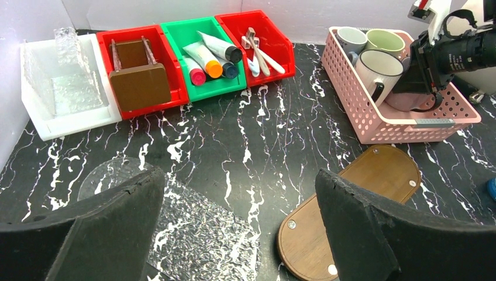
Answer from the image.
Tell me if the pink basket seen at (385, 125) is further right than the fingers. Write 1 for yes and 0 for no. Answer: 1
Along the viewing direction, how far away is the pink basket in millimeters? Answer: 434
